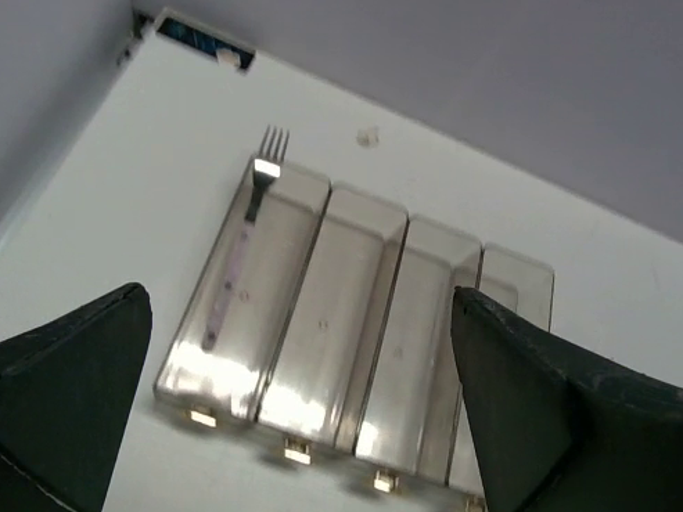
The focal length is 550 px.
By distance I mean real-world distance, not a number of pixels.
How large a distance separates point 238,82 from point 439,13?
22.5 cm

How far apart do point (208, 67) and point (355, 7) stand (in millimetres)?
174

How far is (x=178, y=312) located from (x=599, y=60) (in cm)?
44.8

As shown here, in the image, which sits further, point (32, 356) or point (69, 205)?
point (69, 205)

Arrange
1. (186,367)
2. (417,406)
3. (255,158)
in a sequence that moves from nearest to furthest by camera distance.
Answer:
1. (186,367)
2. (417,406)
3. (255,158)

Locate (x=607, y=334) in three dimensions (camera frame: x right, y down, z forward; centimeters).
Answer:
(29.0, 8.5, 60.6)

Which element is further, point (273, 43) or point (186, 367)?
point (273, 43)

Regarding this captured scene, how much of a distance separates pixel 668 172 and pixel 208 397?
530 mm

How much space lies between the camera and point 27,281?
0.452 m

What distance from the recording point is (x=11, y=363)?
87 millimetres

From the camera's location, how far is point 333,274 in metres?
0.536

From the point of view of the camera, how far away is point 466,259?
0.557 metres

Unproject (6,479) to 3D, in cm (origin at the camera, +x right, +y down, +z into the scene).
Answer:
(-5.1, 3.4, 8.1)

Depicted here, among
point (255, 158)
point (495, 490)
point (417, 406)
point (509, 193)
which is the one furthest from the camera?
point (509, 193)

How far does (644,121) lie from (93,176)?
0.543m

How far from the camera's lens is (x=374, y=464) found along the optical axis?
45.2 cm

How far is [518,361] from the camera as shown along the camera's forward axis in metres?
0.100

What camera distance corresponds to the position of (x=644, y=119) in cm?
54.7

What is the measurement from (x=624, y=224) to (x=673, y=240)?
0.073 meters

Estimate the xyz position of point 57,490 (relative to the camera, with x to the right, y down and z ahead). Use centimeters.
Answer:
(-5.2, 4.3, 9.7)

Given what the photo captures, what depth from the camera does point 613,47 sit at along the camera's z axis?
487mm

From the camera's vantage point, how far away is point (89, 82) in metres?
0.553

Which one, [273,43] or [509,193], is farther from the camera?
[509,193]
